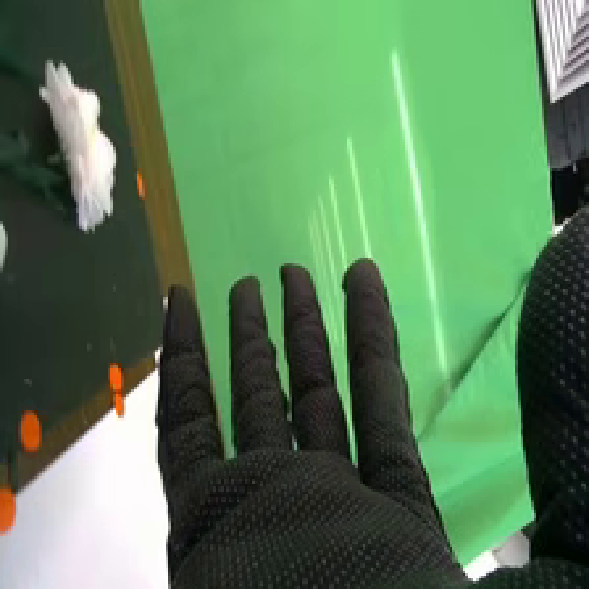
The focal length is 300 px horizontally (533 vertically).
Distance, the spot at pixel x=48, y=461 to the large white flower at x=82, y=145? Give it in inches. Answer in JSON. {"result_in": 5.4}
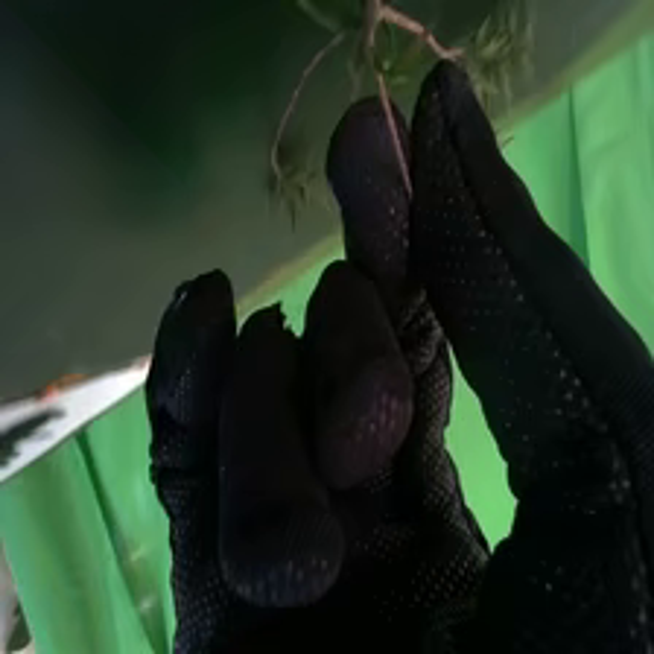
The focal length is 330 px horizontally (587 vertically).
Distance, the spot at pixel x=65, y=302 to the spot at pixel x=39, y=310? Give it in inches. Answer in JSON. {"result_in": 0.3}
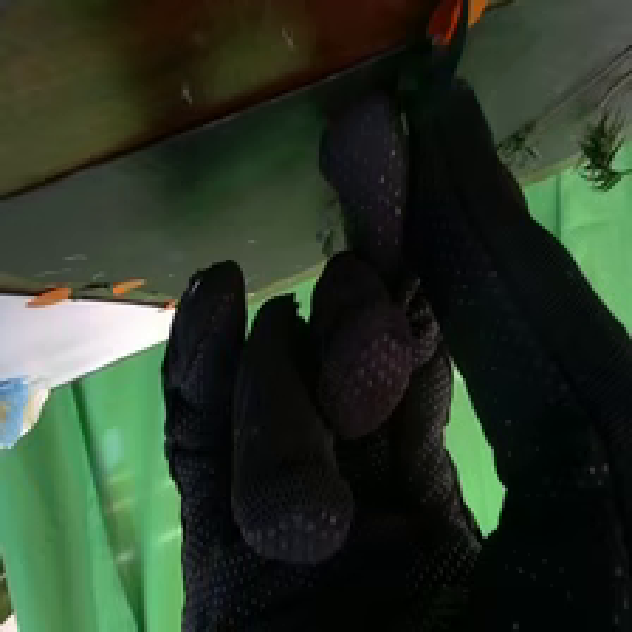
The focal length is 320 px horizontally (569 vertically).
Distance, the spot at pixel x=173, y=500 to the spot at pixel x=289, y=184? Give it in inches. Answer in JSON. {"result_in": 21.2}
